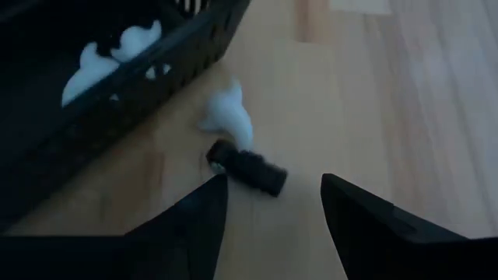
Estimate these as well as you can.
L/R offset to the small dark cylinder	Left: 1.2 centimeters.
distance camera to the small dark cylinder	11.5 centimeters.
